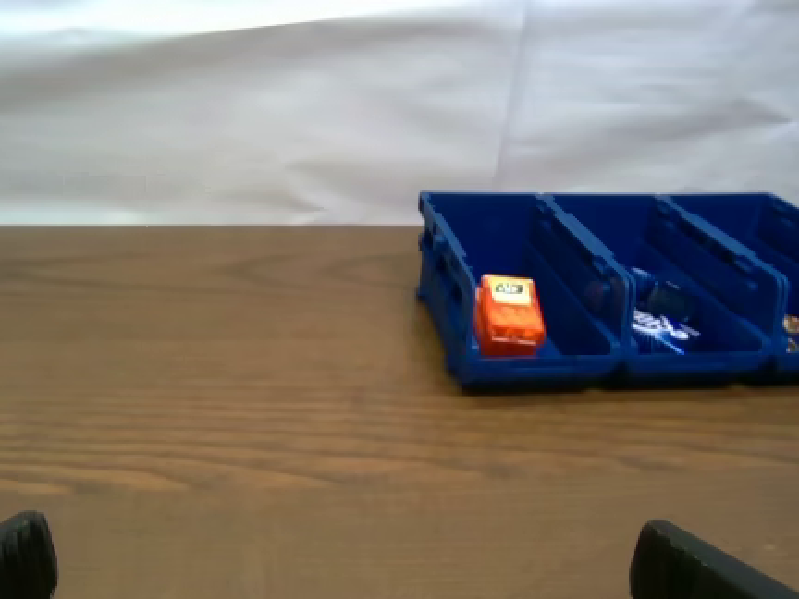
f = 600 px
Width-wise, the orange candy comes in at 4.1 centimeters.
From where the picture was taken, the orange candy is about 37.9 centimeters away.
